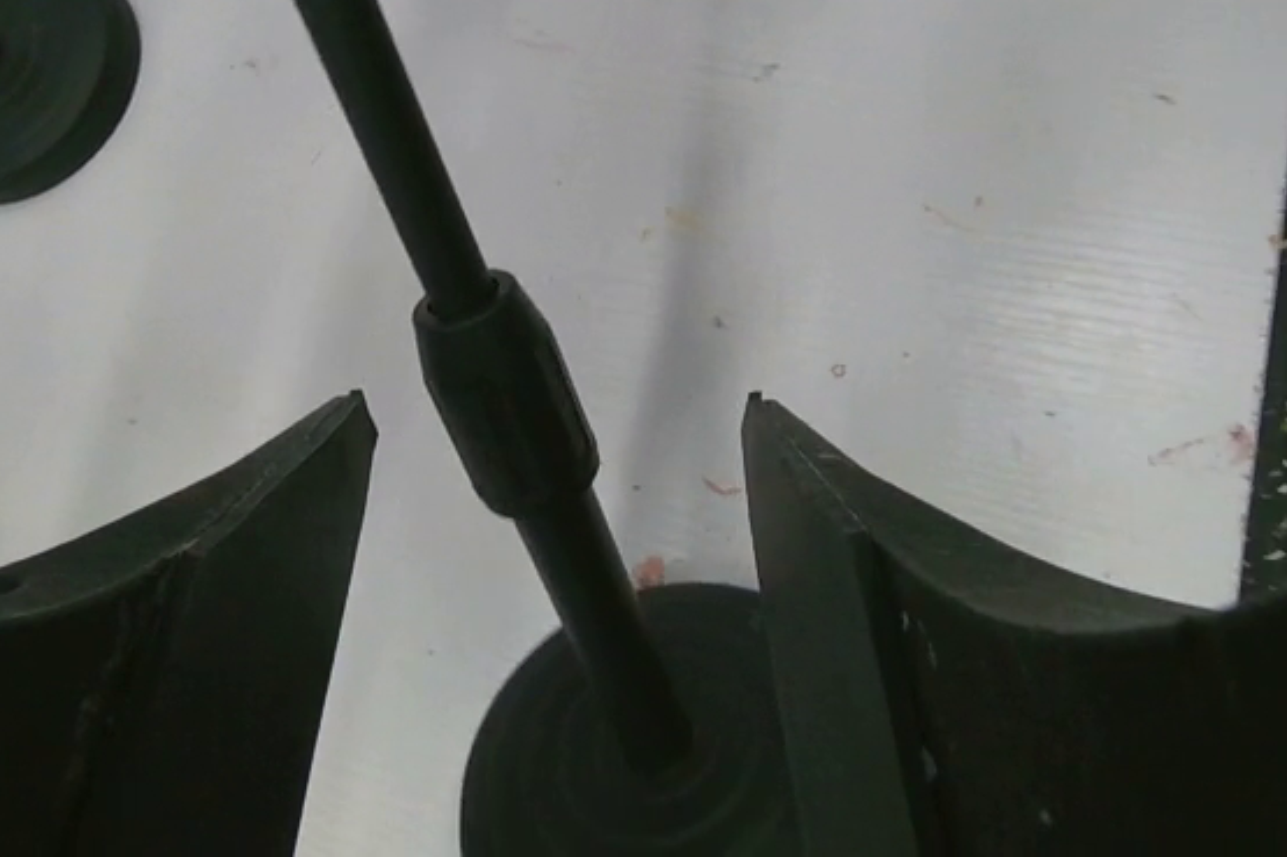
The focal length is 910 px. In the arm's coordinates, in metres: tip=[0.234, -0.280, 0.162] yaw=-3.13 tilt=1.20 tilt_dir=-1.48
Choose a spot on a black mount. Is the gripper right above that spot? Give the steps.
Black mount: pixel (10, 77)
Spot straight below the gripper: (578, 441)
Offset right in the image ≈ -0.253 m
Offset up in the image ≈ 0.169 m
Image right, in the arm's axes = (cos(yaw), sin(yaw)) = (cos(-3.13), sin(-3.13)) = (-1.000, -0.012)
Image up, in the arm's axes = (-sin(yaw), cos(yaw)) = (0.012, -1.000)
Move = offset right × image right + offset up × image up = -0.253 × (-1.000, -0.012) + 0.169 × (0.012, -1.000) = (0.255, -0.166) m
Goal = tip + move = (0.234, -0.280) + (0.255, -0.166) = (0.489, -0.446) m
Length of the move = √(0.255² + (-0.166)²) = 0.304 m
Lined up (within 0.02 m)? 0.304 ≥ 0.02, so no
